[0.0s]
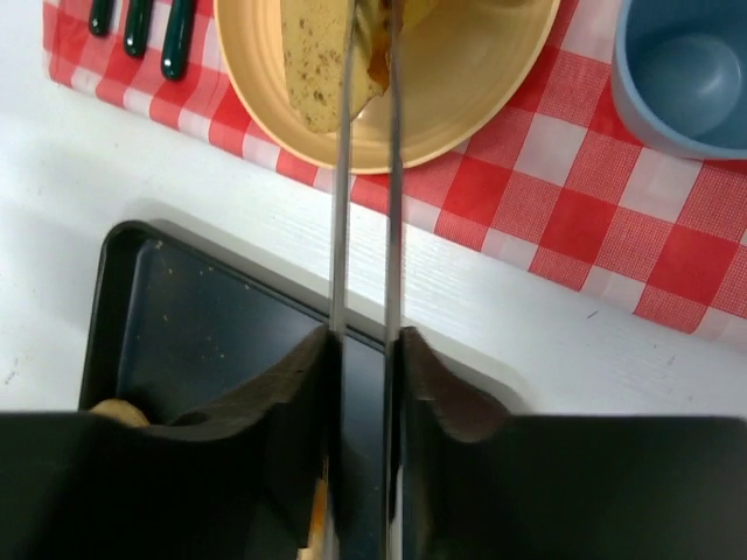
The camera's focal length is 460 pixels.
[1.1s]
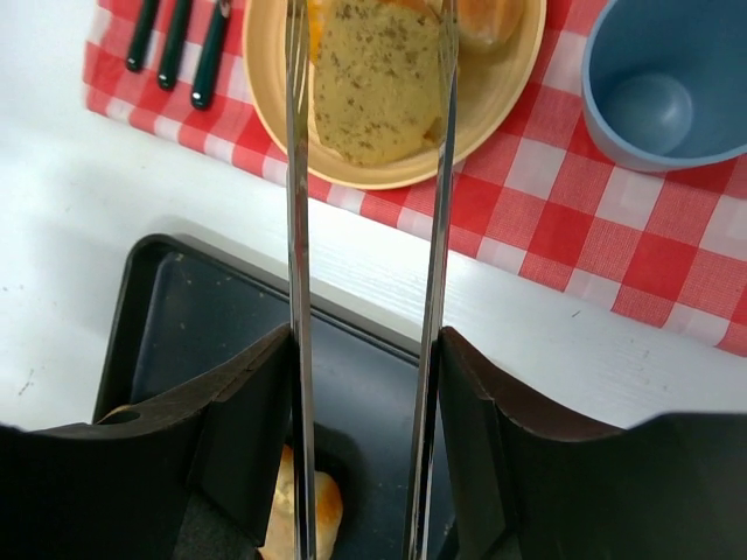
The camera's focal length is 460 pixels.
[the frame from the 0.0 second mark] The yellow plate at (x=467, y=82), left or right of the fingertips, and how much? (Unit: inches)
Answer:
right 2.0 inches
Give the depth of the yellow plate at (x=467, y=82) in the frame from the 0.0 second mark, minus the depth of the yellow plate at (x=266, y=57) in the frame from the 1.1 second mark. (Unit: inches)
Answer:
-3.0 inches
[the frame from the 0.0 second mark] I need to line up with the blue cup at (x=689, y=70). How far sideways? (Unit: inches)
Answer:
right 6.0 inches
